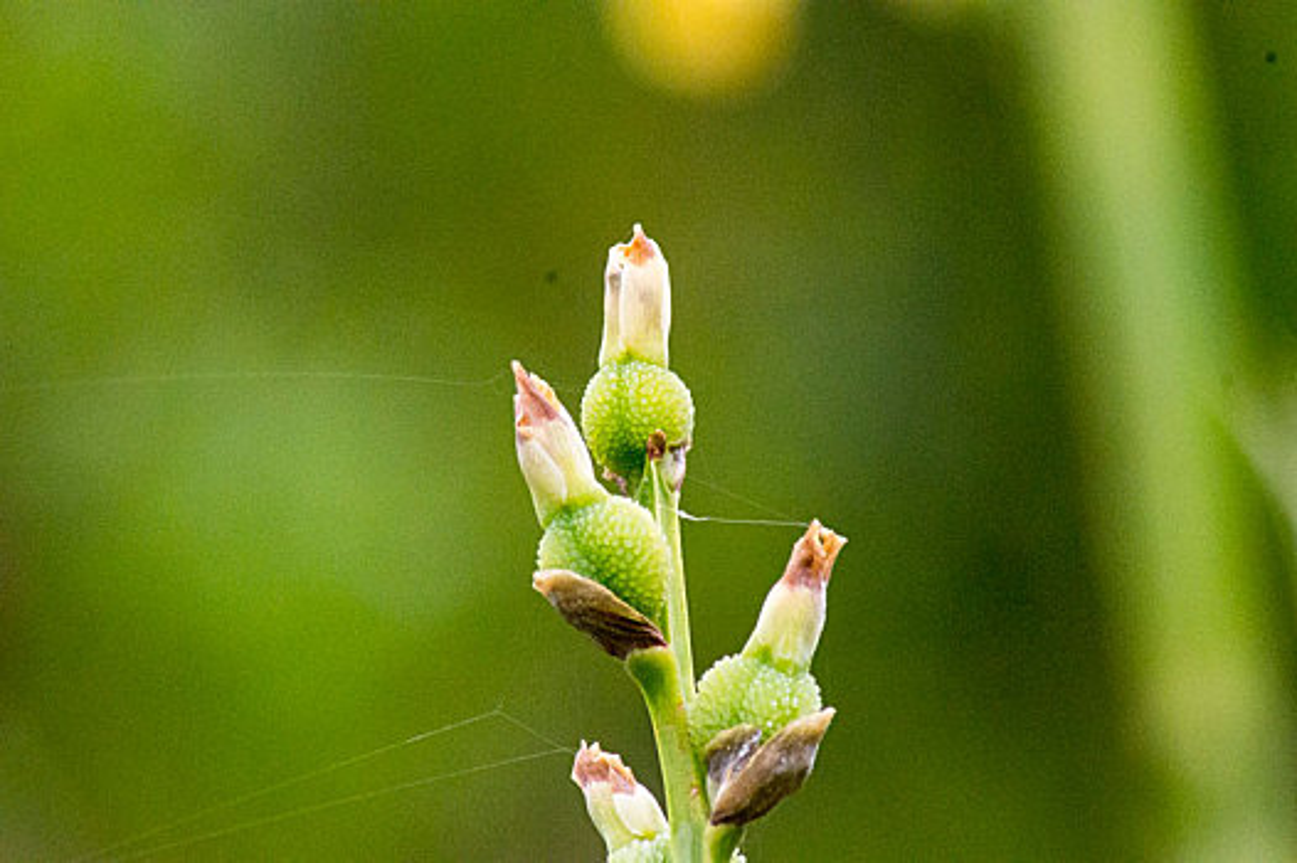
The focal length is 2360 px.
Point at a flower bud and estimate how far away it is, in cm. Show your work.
Pixel: (634, 363)
Endpoints: (632, 482), (639, 228)
Apparent size = sqrt((639 - 632)^2 + (482 - 228)^2) = 254 px
Actual size ≈ 2.2 cm
Depth = focal length * actual size / apparent size = 2360 * 2.2 / 254 = 20.4 cm
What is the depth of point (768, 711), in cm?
18.9
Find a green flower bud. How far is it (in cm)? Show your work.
Pixel: (773, 652)
Endpoints: (703, 745), (834, 533)
Apparent size = sqrt((834 - 703)^2 + (745 - 533)^2) = 249 px
Actual size ≈ 2.0 cm
Depth = focal length * actual size / apparent size = 2360 * 2.0 / 249 = 19.0 cm
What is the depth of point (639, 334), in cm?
20.3
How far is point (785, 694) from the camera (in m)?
0.192
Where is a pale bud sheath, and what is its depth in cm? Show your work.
Pixel: (551, 449)
Endpoints: (519, 363), (570, 504)
Apparent size = sqrt((570 - 519)^2 + (504 - 363)^2) = 150 px
Actual size ≈ 1.3 cm
Depth = focal length * actual size / apparent size = 2360 * 1.3 / 150 = 20.5 cm
